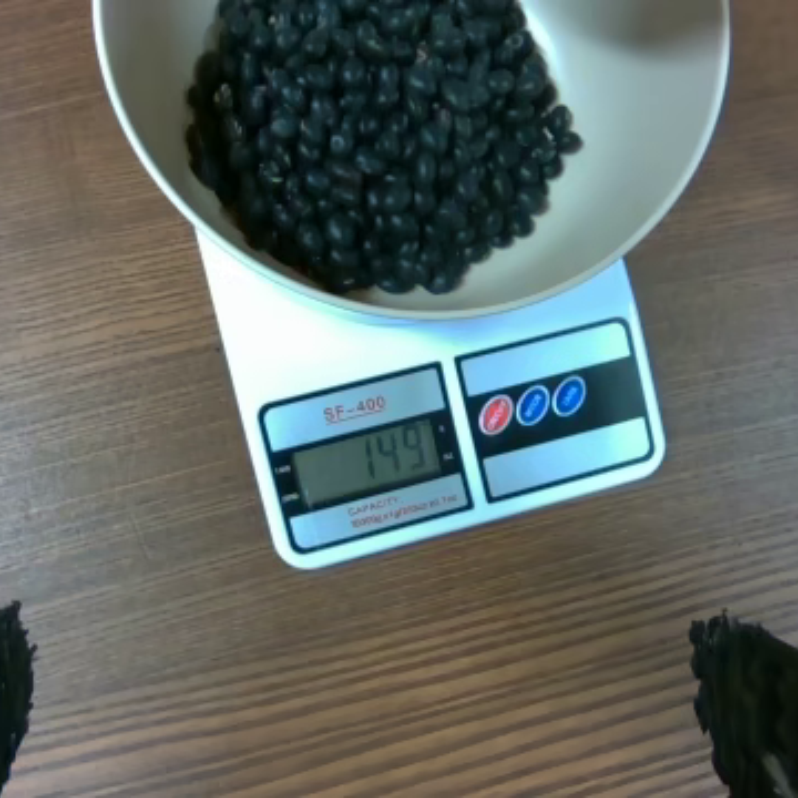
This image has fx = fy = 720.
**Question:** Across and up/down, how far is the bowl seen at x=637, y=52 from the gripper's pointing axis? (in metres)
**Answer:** Right: 0.081 metres; up: 0.072 metres

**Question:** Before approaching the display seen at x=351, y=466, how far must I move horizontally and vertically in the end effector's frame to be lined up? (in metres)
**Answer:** Left: 0.011 metres; down: 0.063 metres

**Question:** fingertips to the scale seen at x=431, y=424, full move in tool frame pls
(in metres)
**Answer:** Right: 0.018 metres; down: 0.051 metres; forward: 0.161 metres

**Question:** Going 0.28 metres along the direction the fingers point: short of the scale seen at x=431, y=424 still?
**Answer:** No

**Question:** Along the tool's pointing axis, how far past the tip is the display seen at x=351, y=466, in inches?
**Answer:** Around 6.0 inches

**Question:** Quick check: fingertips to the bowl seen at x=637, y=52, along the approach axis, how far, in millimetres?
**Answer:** Around 182 millimetres

